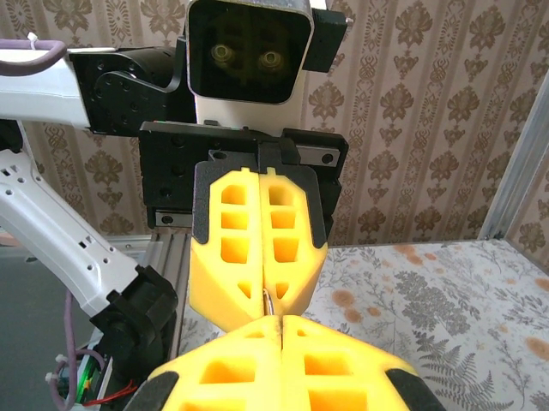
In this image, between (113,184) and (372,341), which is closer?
(372,341)

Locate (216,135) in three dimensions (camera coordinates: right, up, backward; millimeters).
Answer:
(-27, 31, -149)

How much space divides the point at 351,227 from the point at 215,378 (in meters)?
0.739

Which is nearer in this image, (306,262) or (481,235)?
(306,262)

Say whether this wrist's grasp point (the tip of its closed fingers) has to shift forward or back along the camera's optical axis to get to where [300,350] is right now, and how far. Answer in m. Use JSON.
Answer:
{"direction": "back", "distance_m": 0.022}

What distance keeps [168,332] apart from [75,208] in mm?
370

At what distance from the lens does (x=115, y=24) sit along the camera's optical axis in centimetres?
52.6

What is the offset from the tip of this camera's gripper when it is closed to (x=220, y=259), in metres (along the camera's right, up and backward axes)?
(-0.020, 0.017, -0.020)

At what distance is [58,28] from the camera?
52.0cm

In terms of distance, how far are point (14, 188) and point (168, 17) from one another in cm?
35.8

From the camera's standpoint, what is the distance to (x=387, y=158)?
70.9cm

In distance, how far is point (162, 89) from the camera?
0.707 feet

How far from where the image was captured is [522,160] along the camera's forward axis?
0.731m

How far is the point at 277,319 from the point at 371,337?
485mm

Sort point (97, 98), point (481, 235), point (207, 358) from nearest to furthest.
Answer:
point (207, 358) → point (97, 98) → point (481, 235)

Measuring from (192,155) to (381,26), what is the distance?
0.559 metres

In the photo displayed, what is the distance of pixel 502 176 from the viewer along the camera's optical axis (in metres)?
0.769

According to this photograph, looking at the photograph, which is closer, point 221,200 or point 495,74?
point 221,200

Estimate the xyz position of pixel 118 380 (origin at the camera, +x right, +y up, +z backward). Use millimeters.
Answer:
(-202, -224, -422)

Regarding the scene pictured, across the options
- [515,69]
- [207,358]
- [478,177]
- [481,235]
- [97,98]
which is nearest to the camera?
[207,358]

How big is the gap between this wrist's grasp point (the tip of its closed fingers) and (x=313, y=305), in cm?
49.8

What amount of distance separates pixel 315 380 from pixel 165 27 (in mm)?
604

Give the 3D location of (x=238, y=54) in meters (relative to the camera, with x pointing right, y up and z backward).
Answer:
(-0.014, 0.056, -0.124)

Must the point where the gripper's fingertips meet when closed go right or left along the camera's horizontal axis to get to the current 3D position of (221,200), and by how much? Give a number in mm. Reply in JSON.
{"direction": "left", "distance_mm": 22}

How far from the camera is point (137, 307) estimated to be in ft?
1.219

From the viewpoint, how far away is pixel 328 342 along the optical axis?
0.074m

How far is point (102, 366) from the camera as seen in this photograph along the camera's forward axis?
0.461 metres
